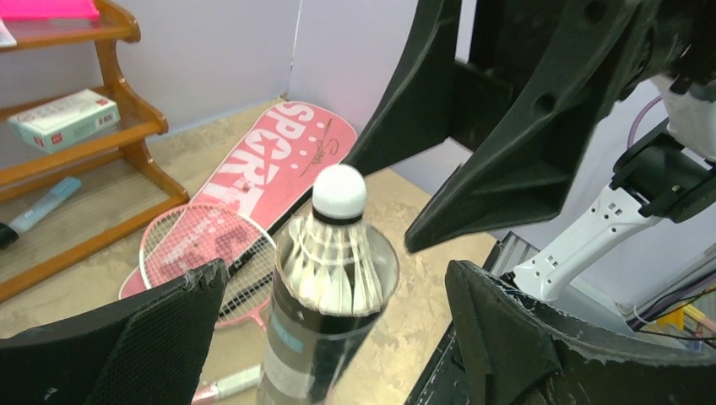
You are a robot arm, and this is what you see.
### Figure out the length of the white feather shuttlecock.
(1) 0.29 m
(2) 0.06 m
(3) 0.11 m
(4) 0.17 m
2

